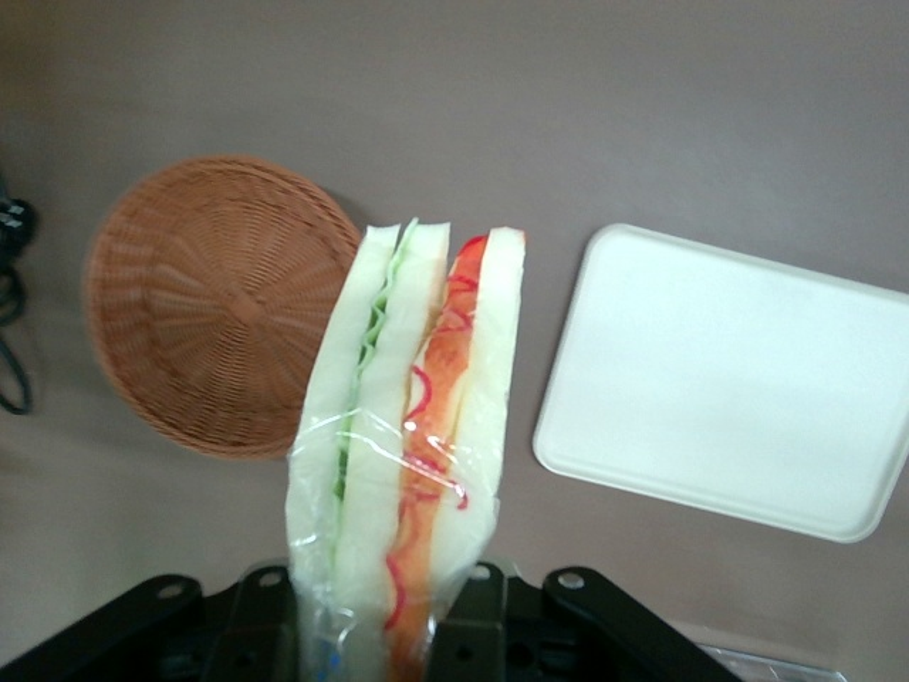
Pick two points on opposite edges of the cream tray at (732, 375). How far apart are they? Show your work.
Real span ~ 27.0 cm
Opposite edges: (705, 509), (766, 261)
Span in pixels = sqrt((766 - 705)**2 + (509 - 261)**2) = 255 px
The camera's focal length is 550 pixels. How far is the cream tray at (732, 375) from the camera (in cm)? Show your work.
Depth = focal length * real span / span in pixels = 550 * 27.0 / 255 = 58.2 cm
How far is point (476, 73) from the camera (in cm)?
53.1
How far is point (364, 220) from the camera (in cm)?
55.9
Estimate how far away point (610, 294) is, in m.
0.561
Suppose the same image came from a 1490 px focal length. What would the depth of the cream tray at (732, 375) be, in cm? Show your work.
Depth = focal length * real span / span in pixels = 1490 * 27.0 / 255 = 157.8 cm
